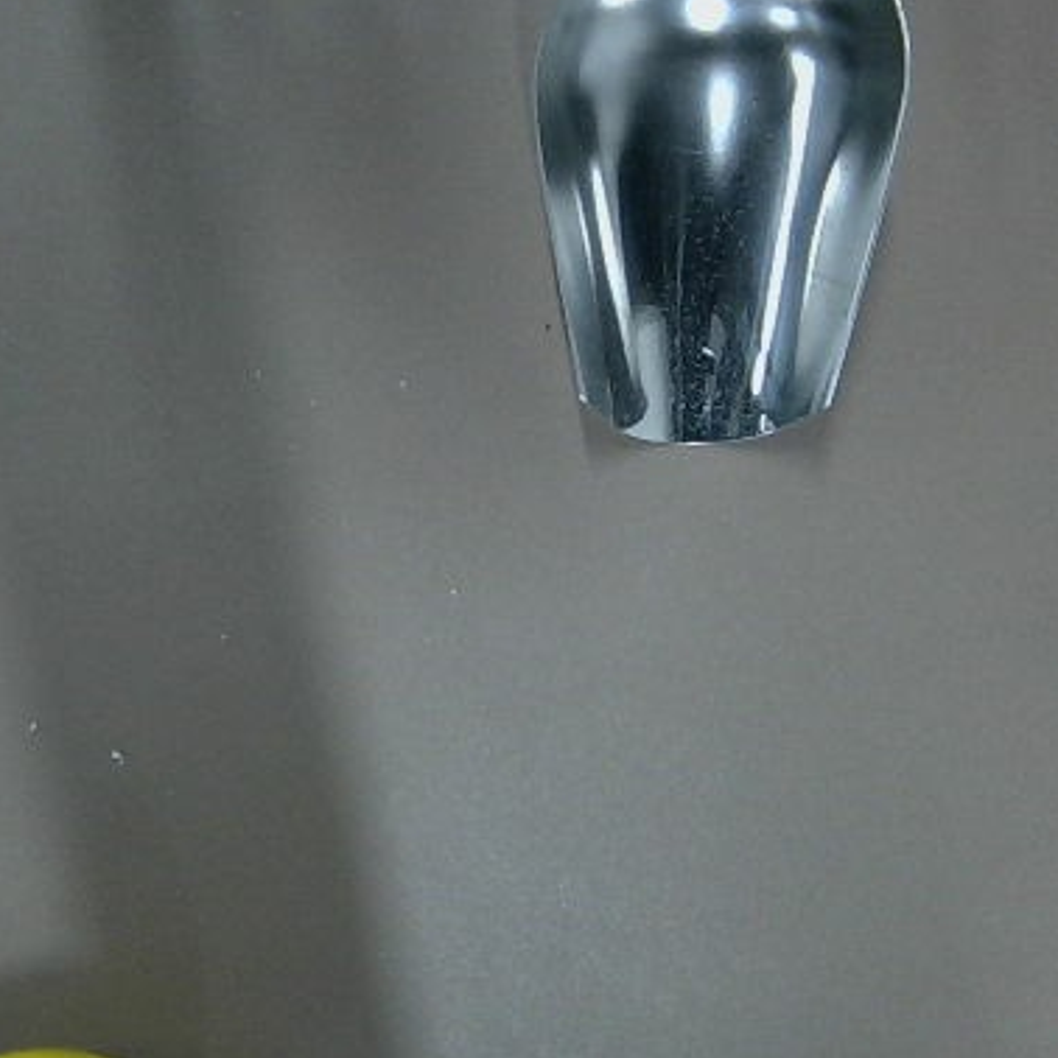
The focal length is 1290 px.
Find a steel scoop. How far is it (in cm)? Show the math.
Position in the image: (729, 158)
Edges: (535, 104), (905, 104)
Size in the image = 905 − 535 = 370 px
Physical size ≈ 9.6 cm
Distance = focal length × physical size ÷ size in the image = 1290 × 9.6 ÷ 370 = 33.5 cm
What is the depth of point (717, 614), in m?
0.377
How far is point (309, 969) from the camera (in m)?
0.388
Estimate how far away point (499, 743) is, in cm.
38.2
